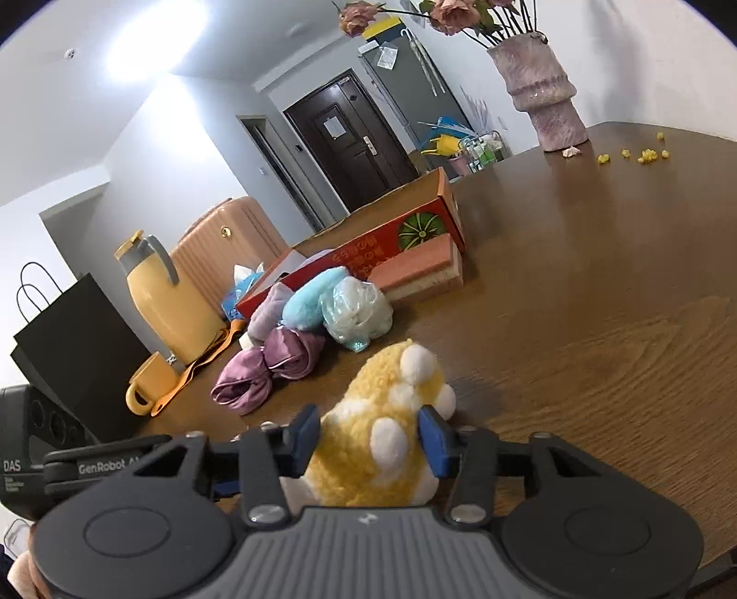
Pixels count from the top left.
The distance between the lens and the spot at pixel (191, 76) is 243 centimetres.
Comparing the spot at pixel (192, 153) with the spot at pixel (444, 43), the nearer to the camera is the spot at pixel (444, 43).
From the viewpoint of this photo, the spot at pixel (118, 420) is 55 centimetres away.
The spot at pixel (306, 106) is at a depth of 407 centimetres.
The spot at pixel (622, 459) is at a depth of 11 centimetres.
